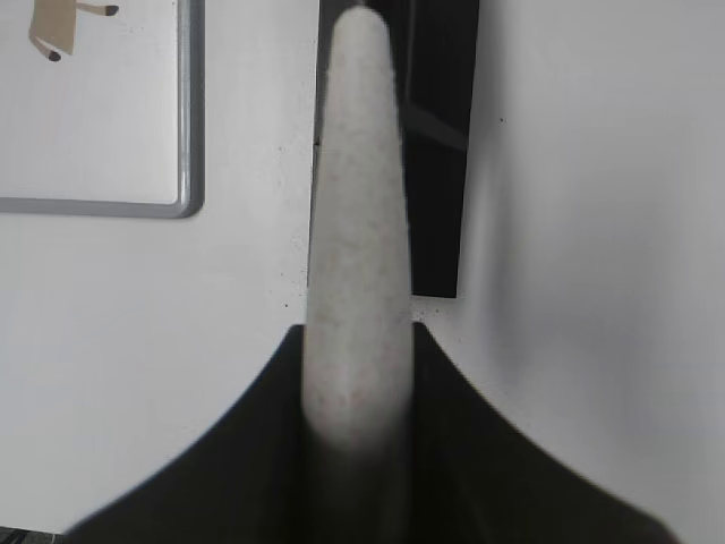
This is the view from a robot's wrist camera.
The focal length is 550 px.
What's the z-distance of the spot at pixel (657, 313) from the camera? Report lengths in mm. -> 283mm
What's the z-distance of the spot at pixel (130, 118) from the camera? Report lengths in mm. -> 289mm
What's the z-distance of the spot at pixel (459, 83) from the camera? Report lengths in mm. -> 274mm
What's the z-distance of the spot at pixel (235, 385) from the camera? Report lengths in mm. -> 309mm
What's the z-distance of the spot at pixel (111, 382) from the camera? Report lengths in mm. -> 314mm
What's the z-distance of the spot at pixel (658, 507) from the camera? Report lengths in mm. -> 296mm
